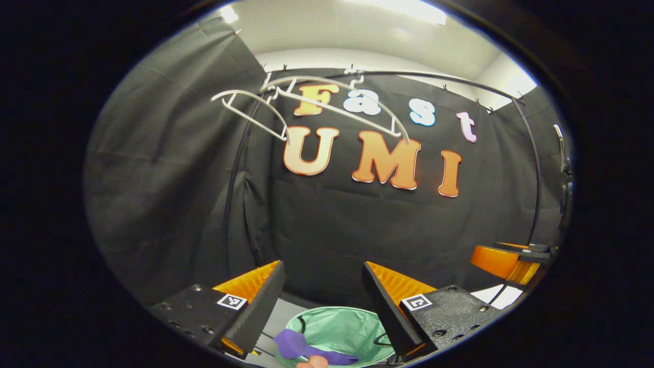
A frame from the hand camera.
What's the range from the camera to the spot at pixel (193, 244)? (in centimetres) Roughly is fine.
I'd estimate 53 centimetres.

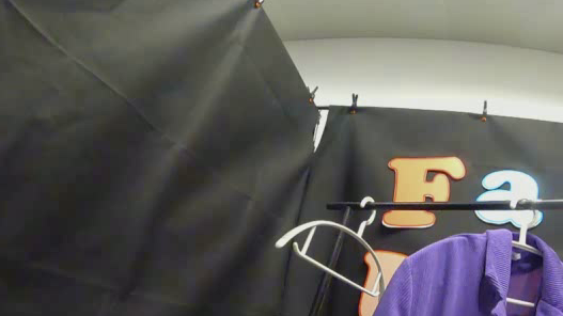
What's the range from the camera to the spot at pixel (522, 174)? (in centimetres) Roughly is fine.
I'd estimate 92 centimetres.

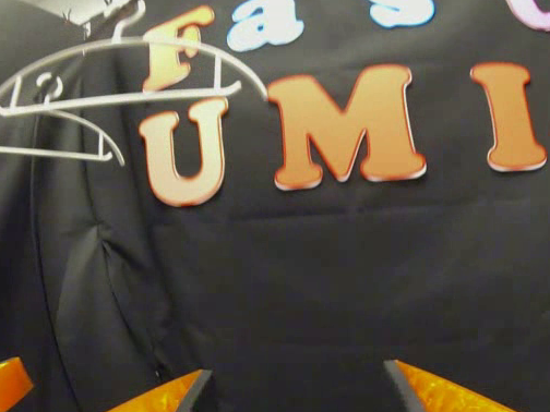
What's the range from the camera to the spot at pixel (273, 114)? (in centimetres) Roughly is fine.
I'd estimate 90 centimetres.

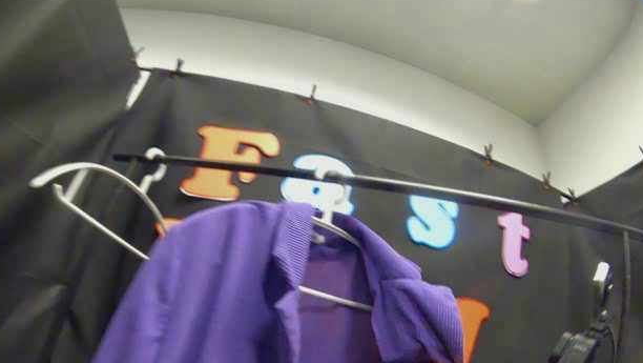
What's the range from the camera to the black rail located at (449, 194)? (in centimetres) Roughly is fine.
I'd estimate 43 centimetres.

